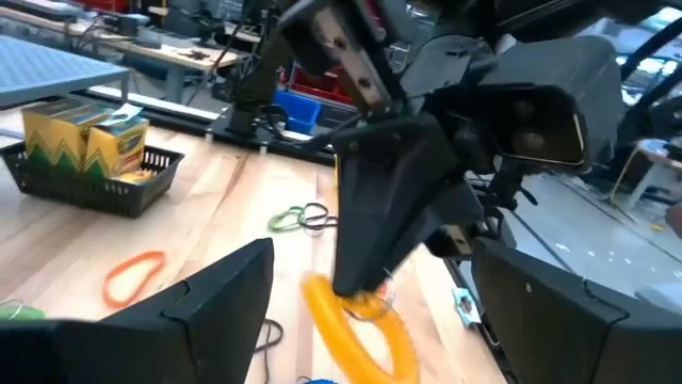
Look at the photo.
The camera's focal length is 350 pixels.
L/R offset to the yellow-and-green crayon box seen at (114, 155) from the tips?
Left by 26.5 cm

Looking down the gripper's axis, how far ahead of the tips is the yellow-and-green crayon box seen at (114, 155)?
27.3 cm

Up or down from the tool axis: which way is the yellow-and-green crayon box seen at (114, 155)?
Down

